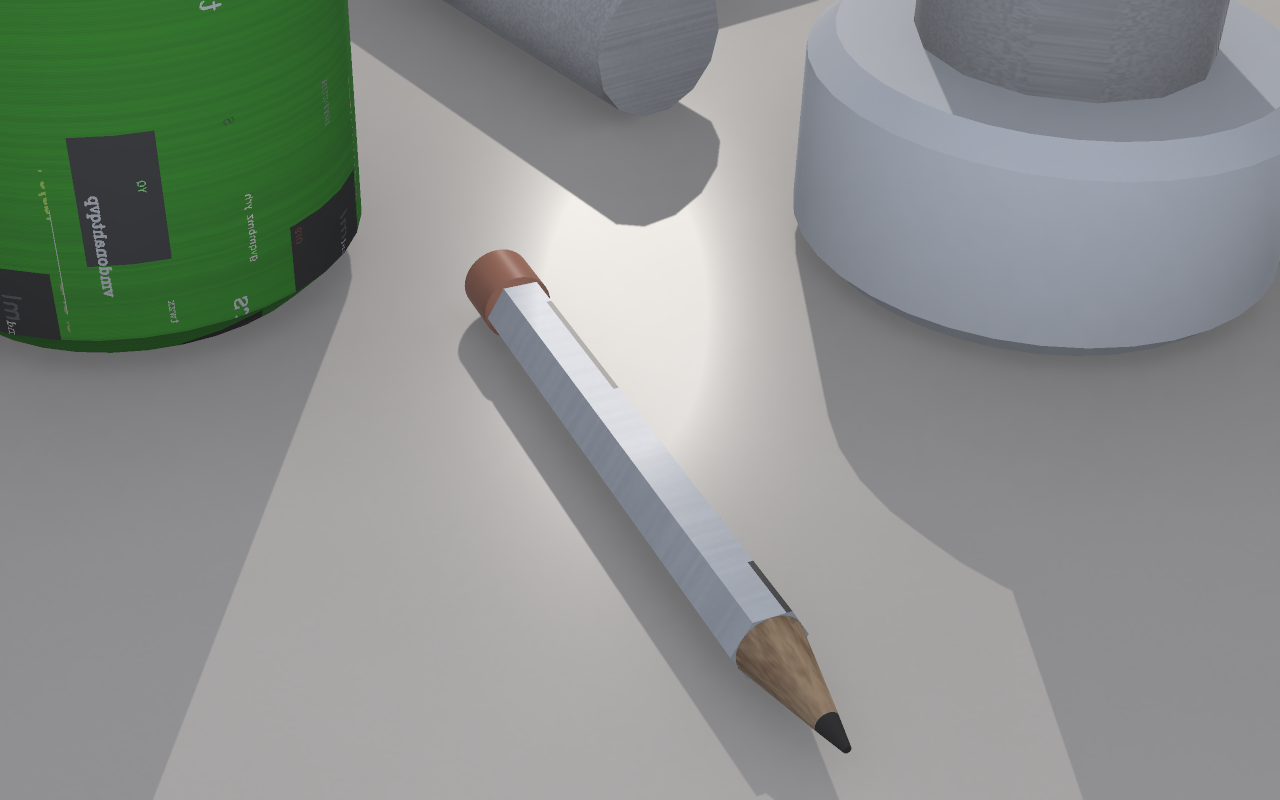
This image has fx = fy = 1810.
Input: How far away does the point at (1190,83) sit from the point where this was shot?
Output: About 10.3 in
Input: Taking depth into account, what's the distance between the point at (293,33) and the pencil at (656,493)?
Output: About 3.2 in
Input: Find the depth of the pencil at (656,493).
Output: About 8.7 in
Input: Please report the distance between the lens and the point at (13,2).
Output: About 8.7 in
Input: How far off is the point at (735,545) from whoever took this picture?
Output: About 8.4 in
